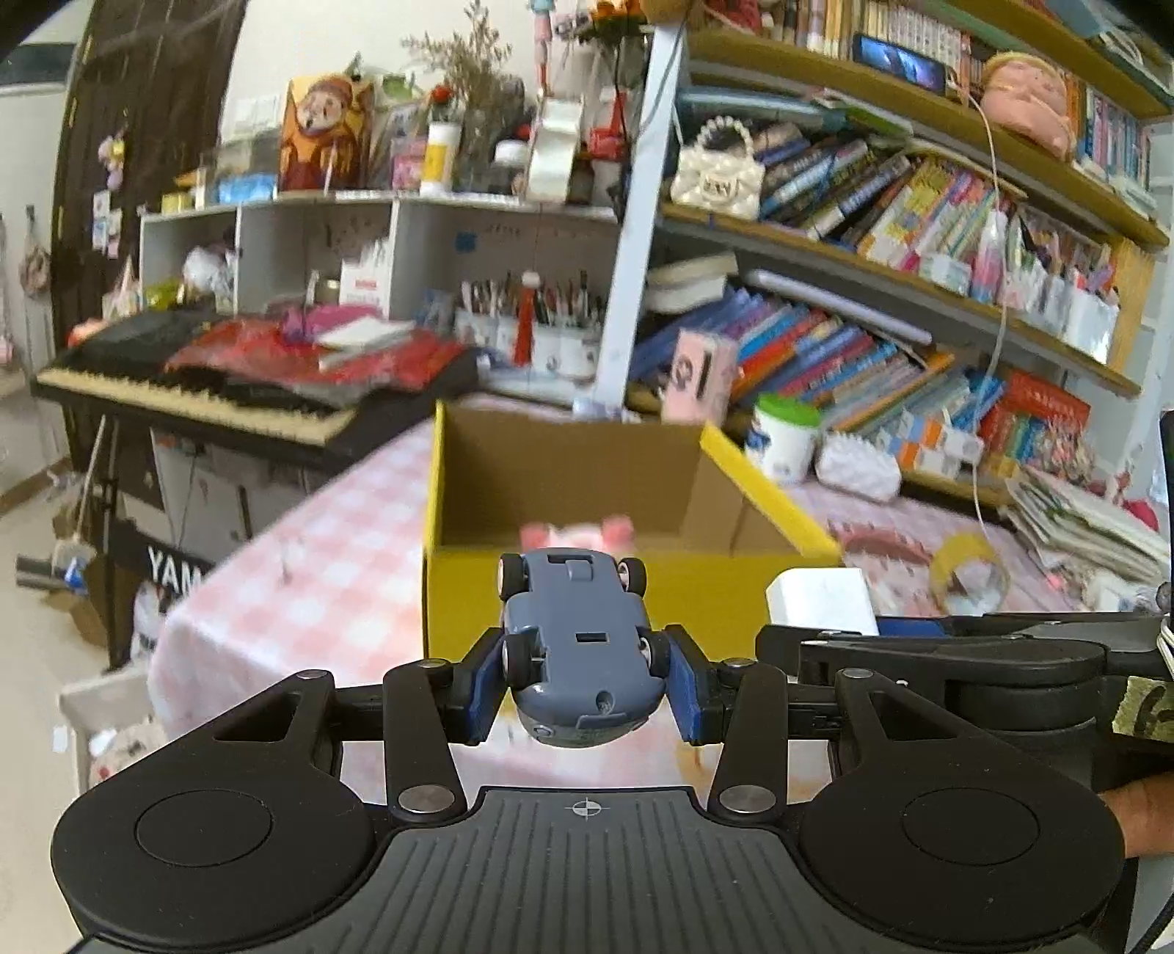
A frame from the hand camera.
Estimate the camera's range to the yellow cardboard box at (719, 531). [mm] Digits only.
456
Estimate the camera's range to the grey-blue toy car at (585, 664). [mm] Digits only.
128
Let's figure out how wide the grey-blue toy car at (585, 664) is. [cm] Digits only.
4.0
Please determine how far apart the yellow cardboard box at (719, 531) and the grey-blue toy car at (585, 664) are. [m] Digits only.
0.346
